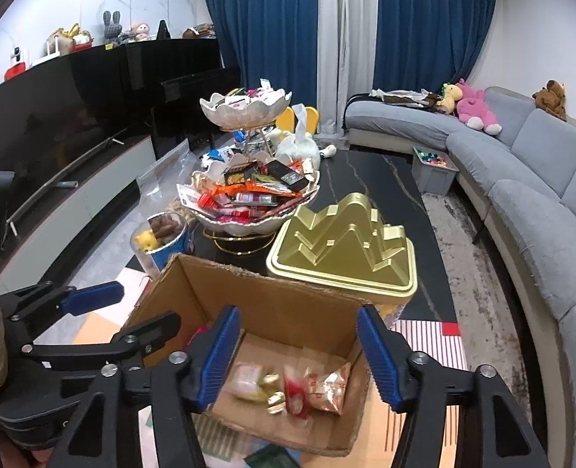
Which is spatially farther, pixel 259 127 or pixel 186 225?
pixel 259 127

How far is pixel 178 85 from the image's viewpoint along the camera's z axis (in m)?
1.348

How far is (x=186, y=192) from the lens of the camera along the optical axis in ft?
1.515

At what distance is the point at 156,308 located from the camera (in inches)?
9.84

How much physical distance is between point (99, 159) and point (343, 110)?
2133 mm

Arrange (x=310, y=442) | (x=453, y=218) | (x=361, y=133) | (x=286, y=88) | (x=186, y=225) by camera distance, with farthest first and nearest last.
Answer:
(x=286, y=88), (x=361, y=133), (x=453, y=218), (x=186, y=225), (x=310, y=442)

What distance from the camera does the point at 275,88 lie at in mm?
2177

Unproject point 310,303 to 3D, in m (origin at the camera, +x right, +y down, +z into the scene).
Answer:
(0.024, 0.074, 0.258)

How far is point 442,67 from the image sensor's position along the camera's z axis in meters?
1.667

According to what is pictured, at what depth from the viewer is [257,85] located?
218.7 centimetres

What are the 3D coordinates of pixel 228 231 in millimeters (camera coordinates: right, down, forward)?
(-103, -4, 423)

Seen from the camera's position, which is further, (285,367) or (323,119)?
(323,119)

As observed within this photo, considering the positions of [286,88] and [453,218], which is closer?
[453,218]

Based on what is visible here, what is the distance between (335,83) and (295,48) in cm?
53.6

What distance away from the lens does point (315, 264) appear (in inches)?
12.30

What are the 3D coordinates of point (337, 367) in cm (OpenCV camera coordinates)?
(6.7, 18.3, 30.3)

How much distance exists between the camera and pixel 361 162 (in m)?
0.821

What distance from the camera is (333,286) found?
29.7 cm

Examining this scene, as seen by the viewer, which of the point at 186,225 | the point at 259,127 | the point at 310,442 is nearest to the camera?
the point at 310,442

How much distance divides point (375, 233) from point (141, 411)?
41.6cm

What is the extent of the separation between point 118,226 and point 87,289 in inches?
57.95

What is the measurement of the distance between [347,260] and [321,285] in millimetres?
46

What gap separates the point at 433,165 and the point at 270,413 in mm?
1538
